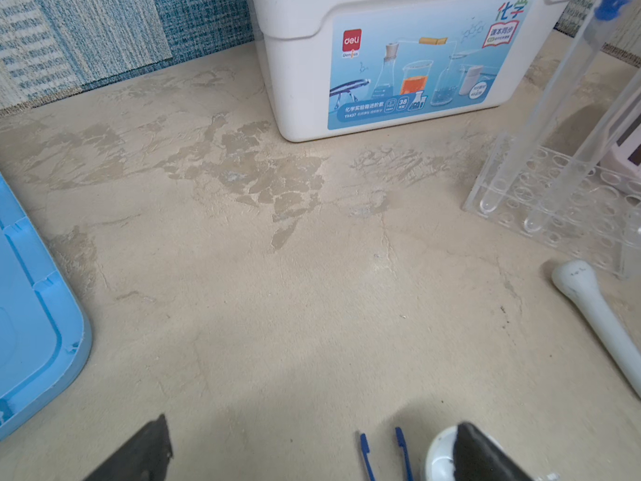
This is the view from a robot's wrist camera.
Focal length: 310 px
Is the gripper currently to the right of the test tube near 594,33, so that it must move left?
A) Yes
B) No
B

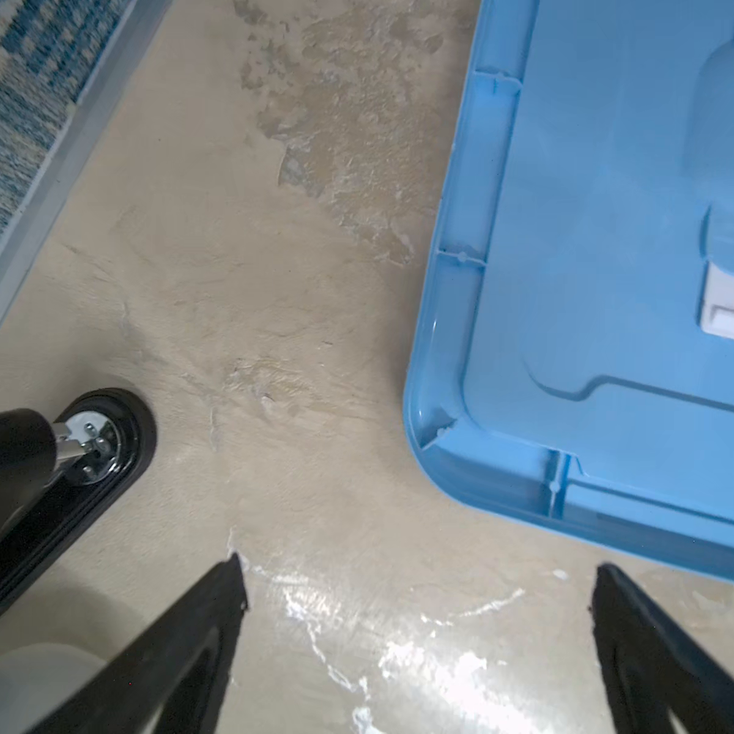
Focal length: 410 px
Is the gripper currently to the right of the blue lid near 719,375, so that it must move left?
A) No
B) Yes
A

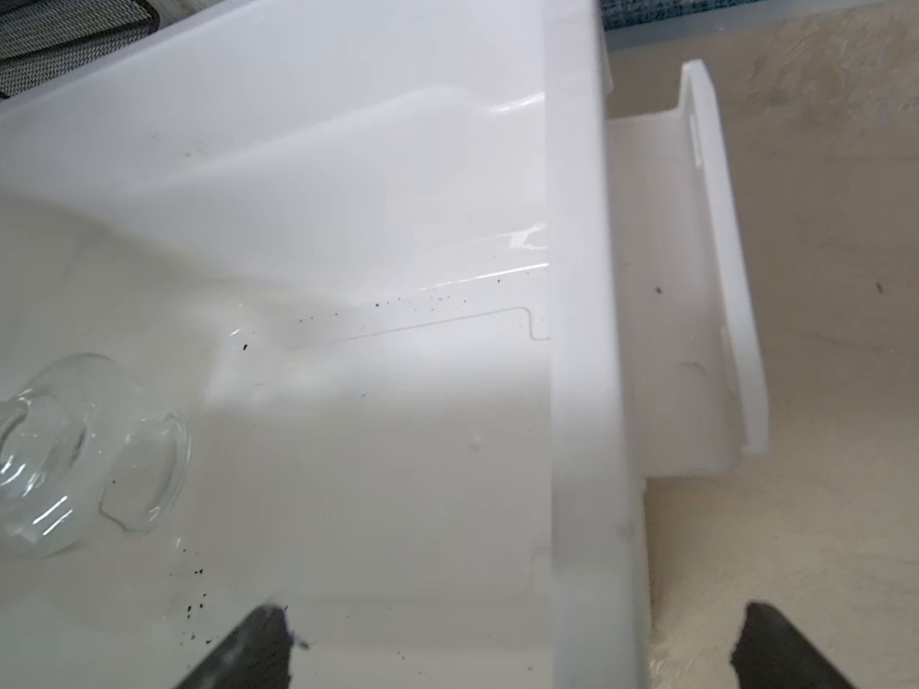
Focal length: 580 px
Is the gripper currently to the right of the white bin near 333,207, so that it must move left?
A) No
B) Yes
B

